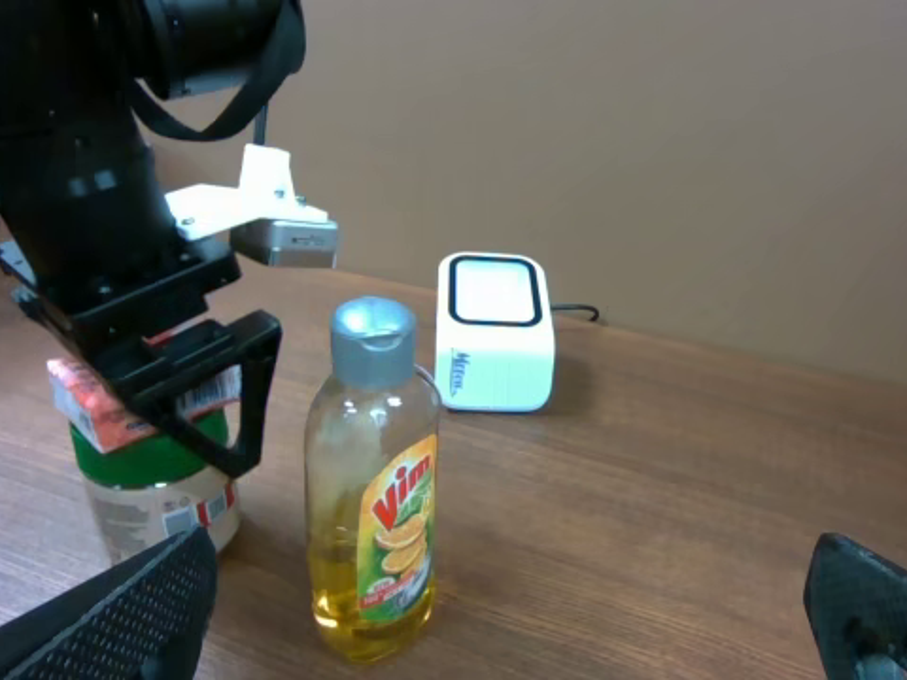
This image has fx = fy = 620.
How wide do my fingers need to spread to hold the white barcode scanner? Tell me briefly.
0.087 meters or so.
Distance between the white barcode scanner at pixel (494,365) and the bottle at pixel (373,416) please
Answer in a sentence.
The distance is about 0.229 meters.
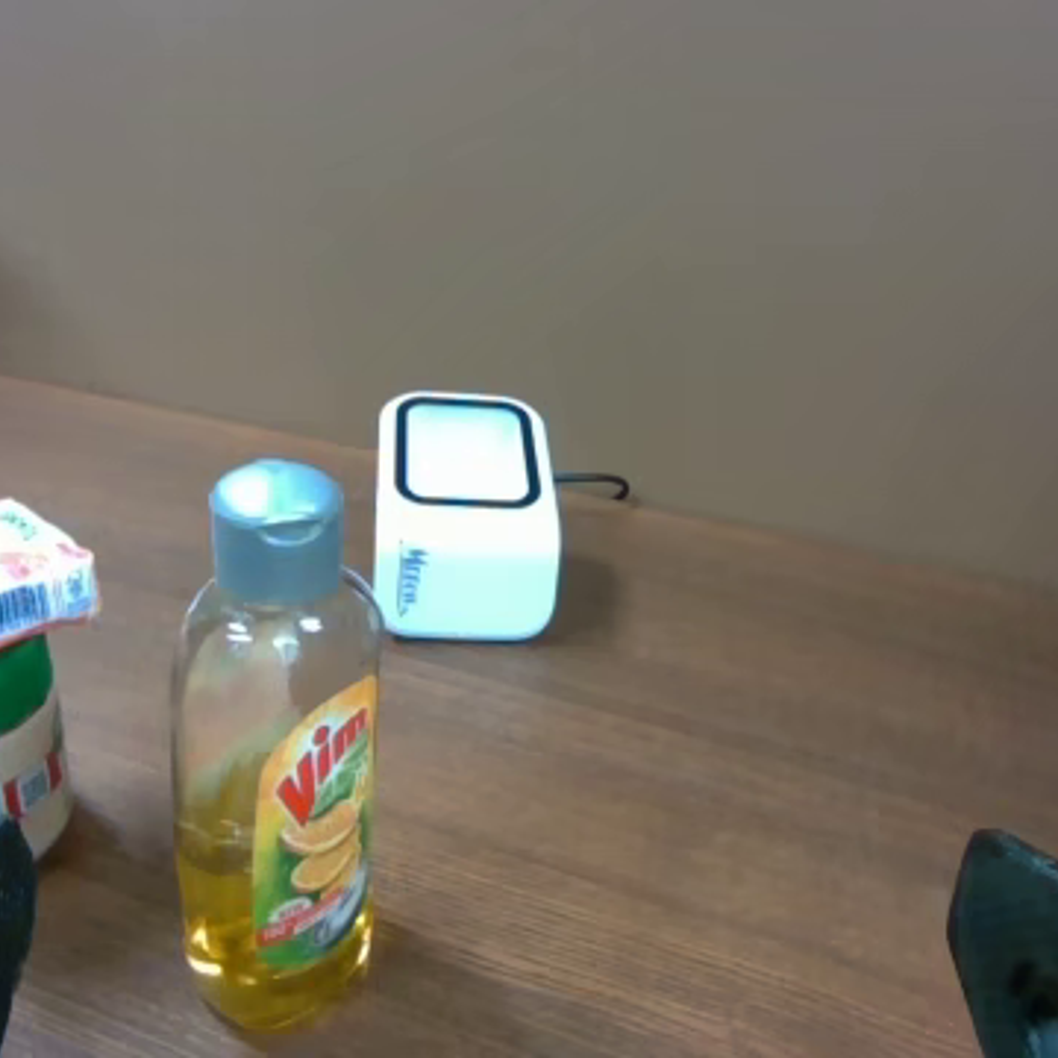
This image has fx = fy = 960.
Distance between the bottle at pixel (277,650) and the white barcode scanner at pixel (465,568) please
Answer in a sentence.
The distance is about 0.231 meters.
